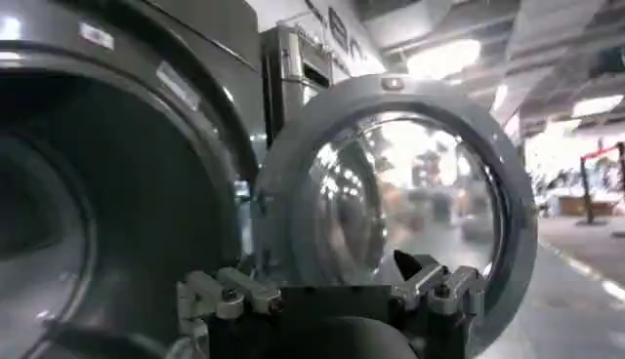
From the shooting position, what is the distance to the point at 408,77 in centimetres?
59.3

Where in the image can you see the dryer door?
[508, 195]
